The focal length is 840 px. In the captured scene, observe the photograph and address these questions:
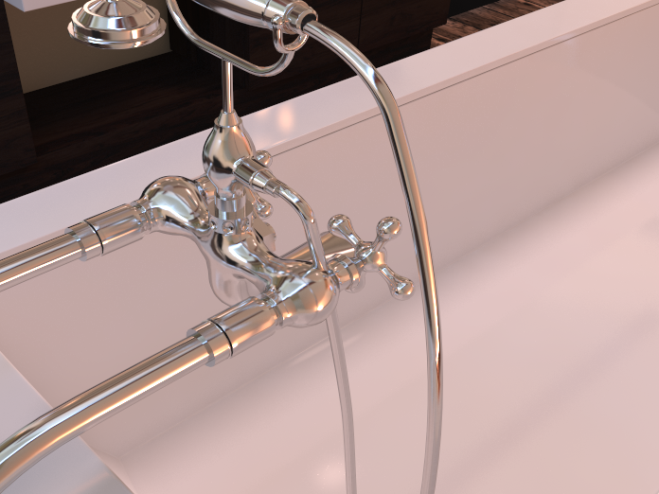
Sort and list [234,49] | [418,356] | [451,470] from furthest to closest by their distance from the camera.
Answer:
1. [234,49]
2. [418,356]
3. [451,470]

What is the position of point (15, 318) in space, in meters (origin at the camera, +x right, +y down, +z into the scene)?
(-0.35, 0.08, 0.92)

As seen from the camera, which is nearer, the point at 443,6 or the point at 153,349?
the point at 153,349

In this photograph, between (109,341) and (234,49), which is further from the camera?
(234,49)

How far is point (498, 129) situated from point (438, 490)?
0.64 metres

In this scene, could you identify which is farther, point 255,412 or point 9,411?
point 255,412

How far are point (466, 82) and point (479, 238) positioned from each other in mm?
349

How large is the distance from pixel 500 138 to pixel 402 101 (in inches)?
12.6

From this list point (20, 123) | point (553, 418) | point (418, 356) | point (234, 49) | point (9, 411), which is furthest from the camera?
point (234, 49)

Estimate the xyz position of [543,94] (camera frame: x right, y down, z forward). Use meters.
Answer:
(0.38, -0.27, 1.50)

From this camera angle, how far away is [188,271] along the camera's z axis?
1082 mm

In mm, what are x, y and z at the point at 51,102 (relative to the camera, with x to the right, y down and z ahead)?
(-709, -368, 2130)

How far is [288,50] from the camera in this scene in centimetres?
49

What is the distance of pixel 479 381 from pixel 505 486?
7.4 inches

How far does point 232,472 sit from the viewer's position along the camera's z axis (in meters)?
1.13

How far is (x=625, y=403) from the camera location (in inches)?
49.6

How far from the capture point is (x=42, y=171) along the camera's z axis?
6.37 ft

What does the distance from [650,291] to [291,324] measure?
3.50ft

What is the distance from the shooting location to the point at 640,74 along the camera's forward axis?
1744 mm

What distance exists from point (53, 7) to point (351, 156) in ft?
4.22

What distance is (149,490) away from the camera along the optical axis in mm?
1097

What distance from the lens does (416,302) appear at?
4.67ft

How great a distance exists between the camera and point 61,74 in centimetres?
225
